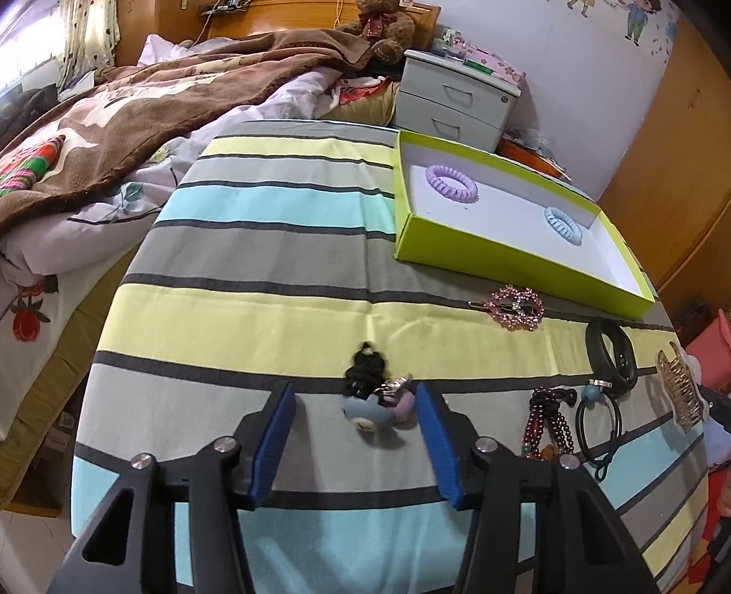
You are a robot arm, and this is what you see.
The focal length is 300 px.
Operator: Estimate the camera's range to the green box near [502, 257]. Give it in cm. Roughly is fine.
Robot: The camera is 17 cm from the green box near [502, 257].
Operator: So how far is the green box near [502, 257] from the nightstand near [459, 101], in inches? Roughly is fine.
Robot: Approximately 36 in.
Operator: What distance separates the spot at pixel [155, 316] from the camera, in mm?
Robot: The depth is 127 mm.
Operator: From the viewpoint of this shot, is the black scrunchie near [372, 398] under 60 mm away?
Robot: Nope.
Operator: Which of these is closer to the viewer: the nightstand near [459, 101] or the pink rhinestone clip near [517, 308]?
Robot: The pink rhinestone clip, I think.
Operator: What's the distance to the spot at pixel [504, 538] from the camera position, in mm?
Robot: 42 mm from the camera.
